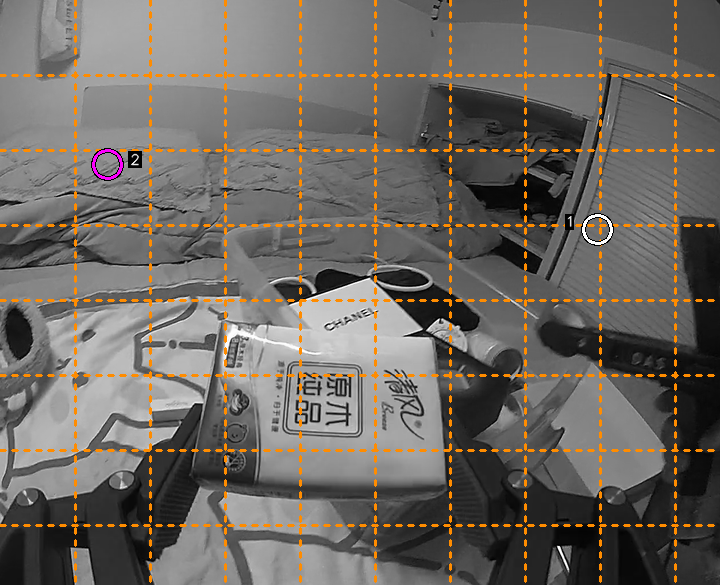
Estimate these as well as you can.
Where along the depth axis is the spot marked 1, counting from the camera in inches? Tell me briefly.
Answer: It's roughly 37.1 inches from the lens.
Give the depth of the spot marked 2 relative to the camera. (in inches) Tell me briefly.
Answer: About 24.7 inches.
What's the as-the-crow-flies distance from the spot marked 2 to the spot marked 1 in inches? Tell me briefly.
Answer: The distance is about 54.6 inches.
